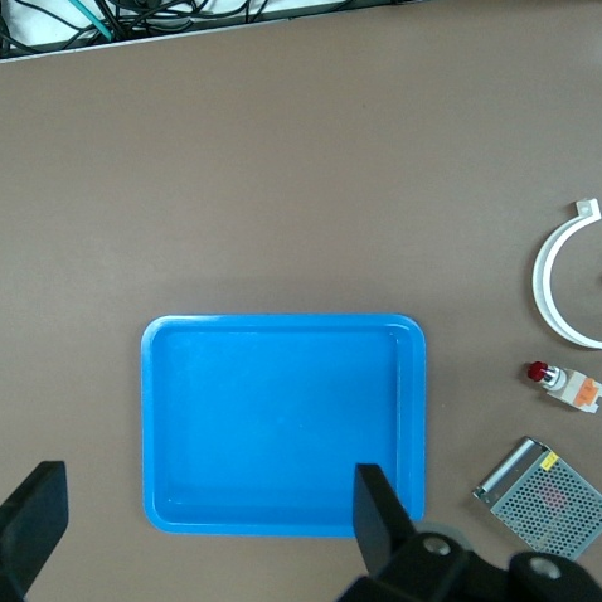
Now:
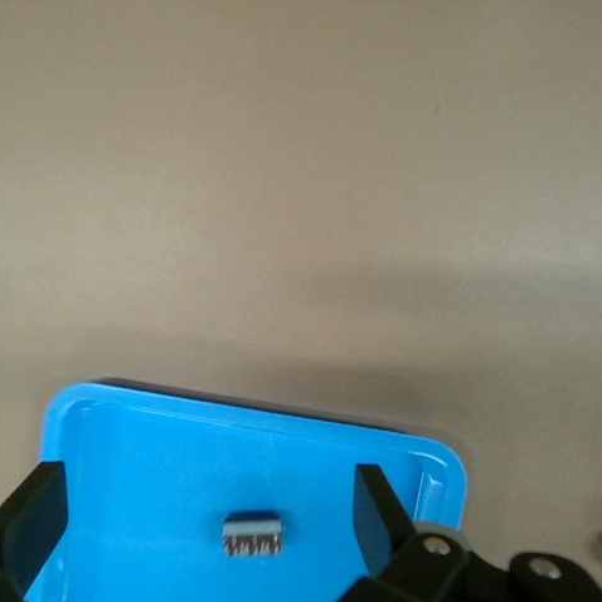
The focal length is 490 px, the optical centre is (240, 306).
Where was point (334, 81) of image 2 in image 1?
[295, 99]
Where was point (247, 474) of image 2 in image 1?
[280, 365]
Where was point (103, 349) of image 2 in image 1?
[171, 296]
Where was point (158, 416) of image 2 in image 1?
[214, 335]
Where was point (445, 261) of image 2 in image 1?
[386, 201]
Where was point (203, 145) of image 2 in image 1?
[218, 152]
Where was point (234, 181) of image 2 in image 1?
[242, 172]
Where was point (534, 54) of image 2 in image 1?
[417, 65]
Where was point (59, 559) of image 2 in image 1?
[160, 447]
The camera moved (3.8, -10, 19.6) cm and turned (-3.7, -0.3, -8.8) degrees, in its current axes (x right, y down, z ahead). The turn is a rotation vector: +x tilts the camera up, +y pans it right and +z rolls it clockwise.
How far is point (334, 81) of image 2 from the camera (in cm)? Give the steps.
In image 1: (295, 99)
Lens distortion: small
Corrected for the turn = (295, 99) rotated by (3.7, 0.3, 8.8) degrees = (334, 72)
Parallax in y = 72 - 81 = -9 px, too small to triangulate
Estimated depth: about 37.9 cm
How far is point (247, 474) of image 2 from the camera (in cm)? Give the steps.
In image 1: (280, 365)
Lens distortion: small
Corrected for the turn = (280, 365) rotated by (3.7, 0.3, 8.8) degrees = (275, 339)
Parallax in y = 339 - 474 = -135 px
Pixels from centre = 339 - 306 = 33 px
Depth = (focal length * move down - pixels from centre * move ahead) / parallax = (490 * (-10) - 33 * 19.6) / (-135) = (-4900 - 646.8) / (-135) = -5546.8 / (-135) = 41.1 cm
